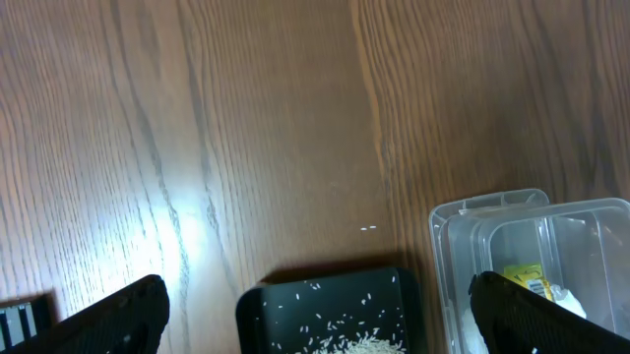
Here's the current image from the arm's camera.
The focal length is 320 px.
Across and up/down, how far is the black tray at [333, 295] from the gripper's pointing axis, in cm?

Move 1.9 cm right and 20.7 cm down.

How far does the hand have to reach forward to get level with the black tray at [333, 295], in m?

0.195 m more.

